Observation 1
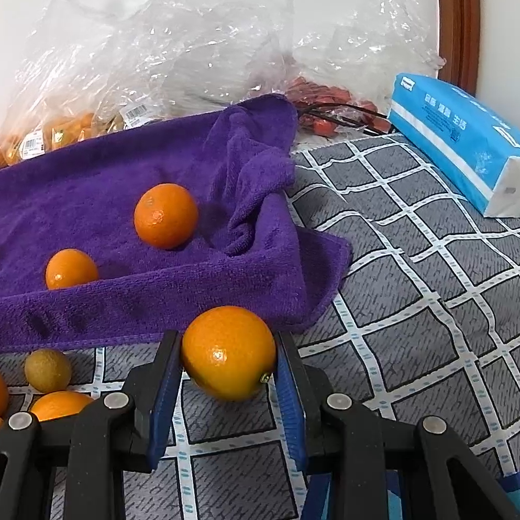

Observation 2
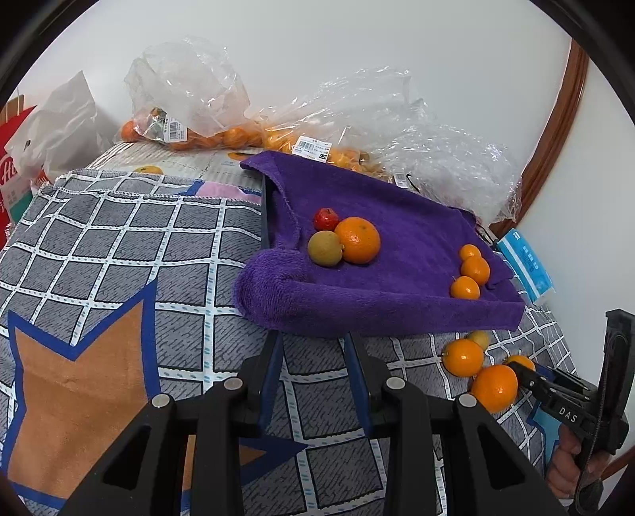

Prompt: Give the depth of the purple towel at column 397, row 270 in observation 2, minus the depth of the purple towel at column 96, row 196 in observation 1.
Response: -3.6 cm.

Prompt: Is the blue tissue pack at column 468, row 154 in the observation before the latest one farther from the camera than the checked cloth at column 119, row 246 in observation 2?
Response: Yes.

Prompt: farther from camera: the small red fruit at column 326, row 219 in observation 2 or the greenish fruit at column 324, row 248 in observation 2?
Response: The small red fruit.

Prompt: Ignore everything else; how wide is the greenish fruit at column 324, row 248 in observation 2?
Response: 2.6 cm.

